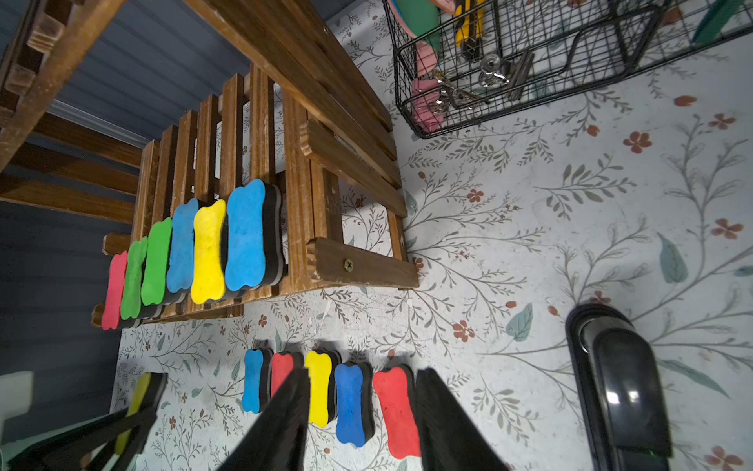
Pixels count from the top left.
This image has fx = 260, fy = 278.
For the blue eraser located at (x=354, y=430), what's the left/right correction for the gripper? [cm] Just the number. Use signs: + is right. -1.1
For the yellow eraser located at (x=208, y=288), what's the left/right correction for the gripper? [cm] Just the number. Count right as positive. -11.5
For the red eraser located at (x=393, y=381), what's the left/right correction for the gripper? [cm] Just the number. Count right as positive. +2.8
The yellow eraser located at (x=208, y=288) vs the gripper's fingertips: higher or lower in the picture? Higher.
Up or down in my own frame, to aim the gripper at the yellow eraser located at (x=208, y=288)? down
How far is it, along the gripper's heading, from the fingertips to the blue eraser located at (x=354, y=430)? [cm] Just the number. 9.5
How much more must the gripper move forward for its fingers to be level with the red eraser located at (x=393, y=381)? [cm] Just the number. 11.0
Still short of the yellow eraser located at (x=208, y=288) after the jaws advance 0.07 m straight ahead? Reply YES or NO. YES.
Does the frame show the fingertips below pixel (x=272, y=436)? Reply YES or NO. NO.
